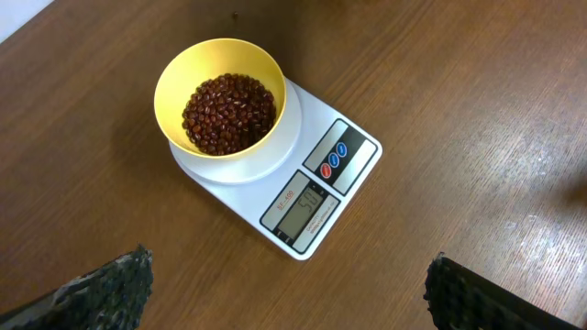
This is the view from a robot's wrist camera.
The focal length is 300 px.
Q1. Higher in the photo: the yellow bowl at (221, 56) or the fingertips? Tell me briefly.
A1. The yellow bowl at (221, 56) is higher in the photo.

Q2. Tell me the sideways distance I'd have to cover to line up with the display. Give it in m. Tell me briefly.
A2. 0.015 m right, approximately.

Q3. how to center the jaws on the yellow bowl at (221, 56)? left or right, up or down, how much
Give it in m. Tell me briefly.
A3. 0.073 m left and 0.039 m up.

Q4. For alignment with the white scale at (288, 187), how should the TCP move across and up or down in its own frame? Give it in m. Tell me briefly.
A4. You'd move 0.006 m left and 0.083 m down.

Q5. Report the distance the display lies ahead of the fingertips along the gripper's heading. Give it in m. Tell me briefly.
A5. About 0.188 m, forward only.

